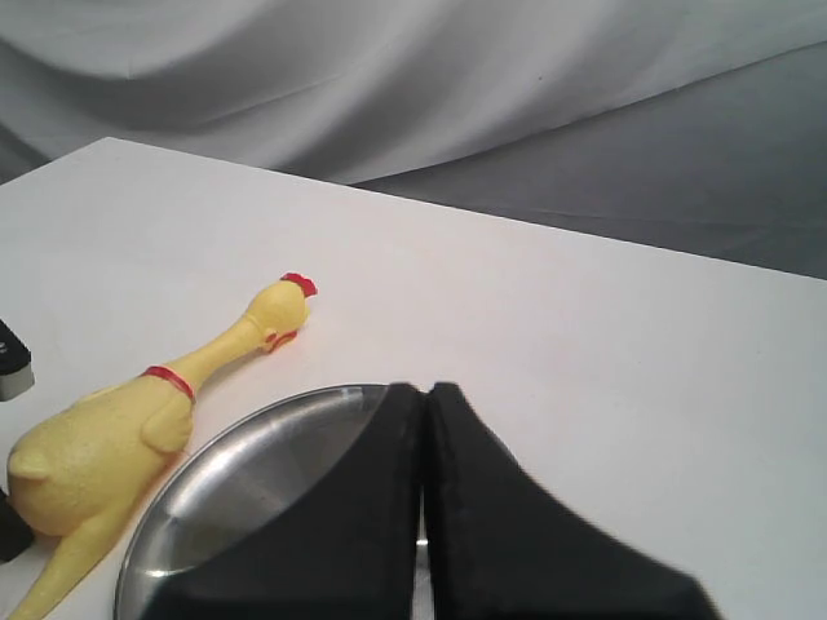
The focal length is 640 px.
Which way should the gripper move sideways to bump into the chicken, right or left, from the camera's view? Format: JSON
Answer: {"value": "left"}
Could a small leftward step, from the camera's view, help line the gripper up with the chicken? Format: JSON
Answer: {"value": "yes"}
